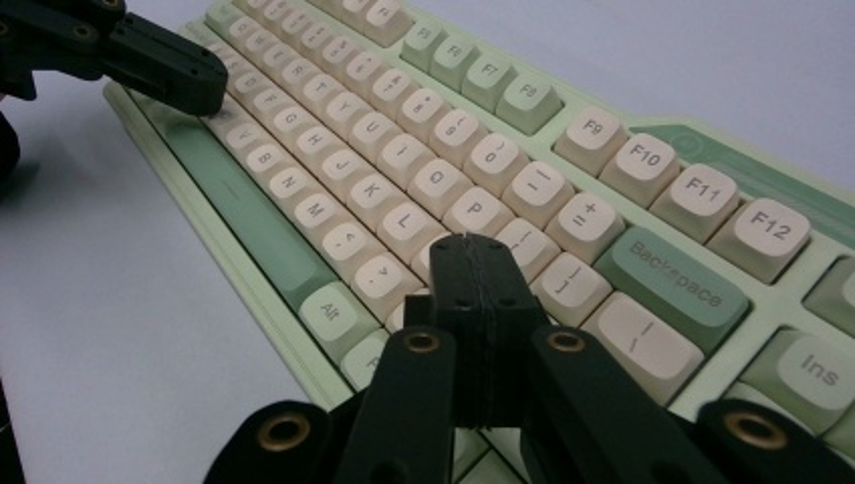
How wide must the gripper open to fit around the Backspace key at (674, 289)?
1.8 cm
